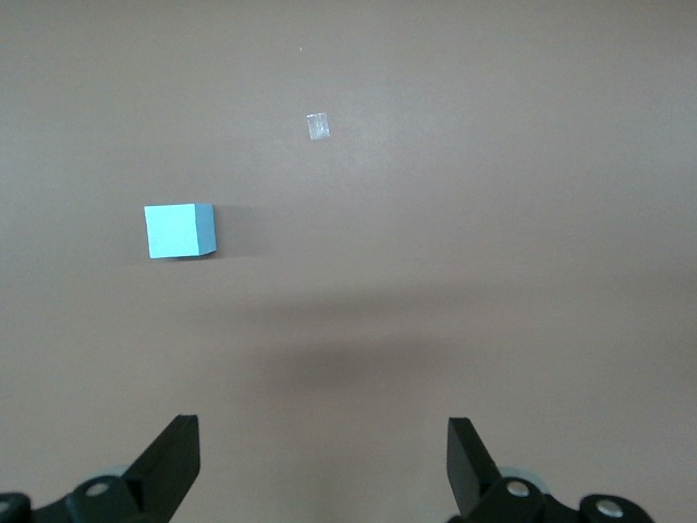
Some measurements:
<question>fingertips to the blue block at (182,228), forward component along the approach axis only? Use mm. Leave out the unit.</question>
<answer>327</answer>
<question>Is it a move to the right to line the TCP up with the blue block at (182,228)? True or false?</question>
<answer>False</answer>
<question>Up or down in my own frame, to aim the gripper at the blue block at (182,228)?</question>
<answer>up</answer>
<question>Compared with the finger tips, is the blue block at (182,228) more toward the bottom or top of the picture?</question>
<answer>Top</answer>
